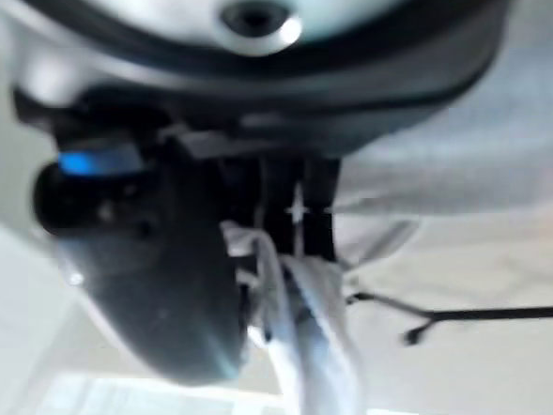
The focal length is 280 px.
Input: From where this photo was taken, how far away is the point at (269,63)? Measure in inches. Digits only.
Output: 2.1
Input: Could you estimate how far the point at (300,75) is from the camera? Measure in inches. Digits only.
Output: 2.1
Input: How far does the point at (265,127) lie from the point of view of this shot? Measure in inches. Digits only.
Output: 2.6
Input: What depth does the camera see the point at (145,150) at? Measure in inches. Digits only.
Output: 2.5
